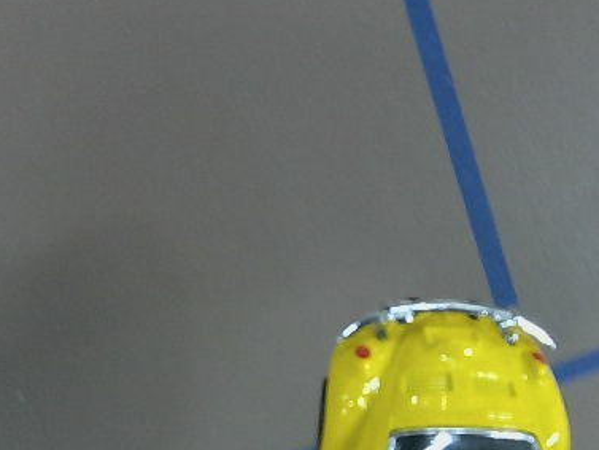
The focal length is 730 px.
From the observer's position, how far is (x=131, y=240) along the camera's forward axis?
0.309 metres

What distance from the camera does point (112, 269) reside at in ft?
1.015

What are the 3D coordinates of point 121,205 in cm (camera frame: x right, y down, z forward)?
(-7.3, -0.7, 30.8)

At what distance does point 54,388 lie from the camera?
0.311m

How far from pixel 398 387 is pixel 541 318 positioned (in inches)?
8.87

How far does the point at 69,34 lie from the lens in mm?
305

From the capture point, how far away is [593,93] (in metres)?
0.312

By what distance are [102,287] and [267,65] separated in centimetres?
11.4

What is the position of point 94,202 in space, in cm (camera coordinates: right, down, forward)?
(-8.3, -0.9, 30.8)

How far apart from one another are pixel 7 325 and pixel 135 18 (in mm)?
136

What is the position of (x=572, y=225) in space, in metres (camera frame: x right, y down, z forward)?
(0.119, 0.000, 0.314)

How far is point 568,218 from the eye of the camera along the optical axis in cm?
31.4

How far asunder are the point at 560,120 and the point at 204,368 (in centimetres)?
18.6

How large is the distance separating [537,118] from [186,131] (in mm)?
148

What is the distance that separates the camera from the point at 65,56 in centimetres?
30.5

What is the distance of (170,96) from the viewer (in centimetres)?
30.7

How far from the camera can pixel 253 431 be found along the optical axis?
1.031 ft

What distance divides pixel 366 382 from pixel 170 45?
0.222 m
